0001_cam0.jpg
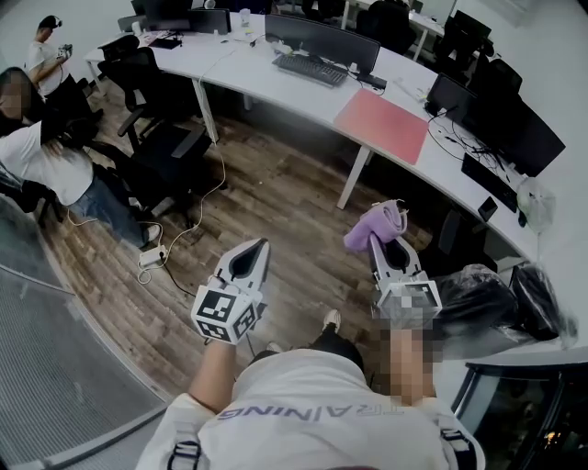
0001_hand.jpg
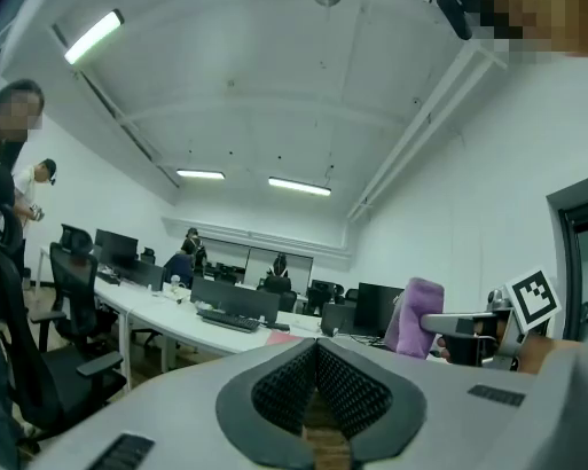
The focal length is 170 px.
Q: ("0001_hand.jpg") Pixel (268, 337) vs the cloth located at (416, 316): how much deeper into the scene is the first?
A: 0.80 m.
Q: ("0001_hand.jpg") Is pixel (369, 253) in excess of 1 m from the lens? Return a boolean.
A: True
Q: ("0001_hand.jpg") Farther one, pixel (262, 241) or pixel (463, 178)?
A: Pixel (262, 241).
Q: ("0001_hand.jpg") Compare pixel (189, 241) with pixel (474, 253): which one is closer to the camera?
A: Pixel (474, 253).
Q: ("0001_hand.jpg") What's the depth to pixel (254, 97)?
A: 2.11 m.
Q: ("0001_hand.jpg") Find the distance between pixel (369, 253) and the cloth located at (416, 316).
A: 3.33 m.
